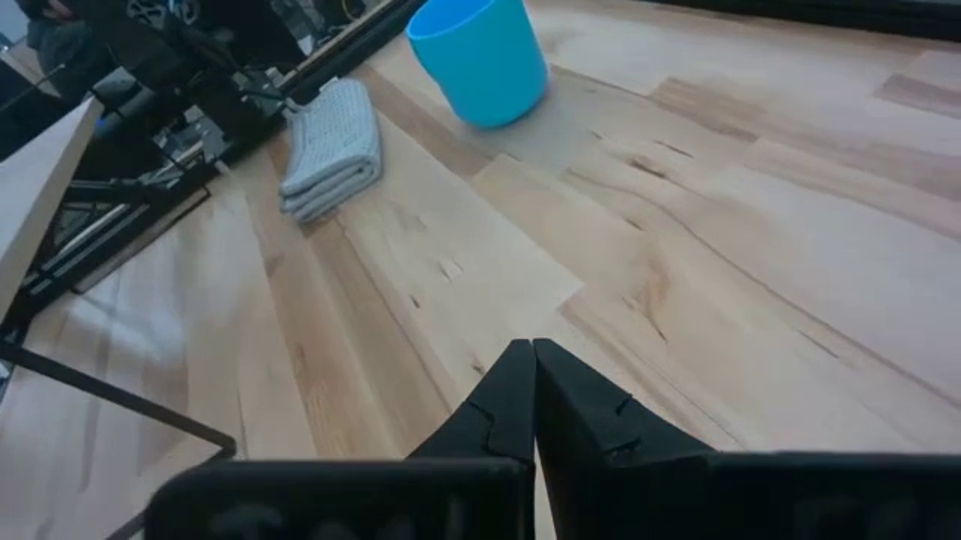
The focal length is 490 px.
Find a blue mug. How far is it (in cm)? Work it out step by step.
Location: (472, 38)
Edge pixels: (431, 76), (533, 36)
Apparent size = √((533 - 431)² + (76 - 36)²) = 110 px
Real size ≈ 8.1 cm
Depth = focal length · real size / apparent size = 490 · 8.1 / 110 = 36.1 cm
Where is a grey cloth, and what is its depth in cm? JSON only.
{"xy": [335, 134], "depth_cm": 50.0}
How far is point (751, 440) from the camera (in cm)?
18.6
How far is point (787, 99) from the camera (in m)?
0.282
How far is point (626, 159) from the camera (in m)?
0.311
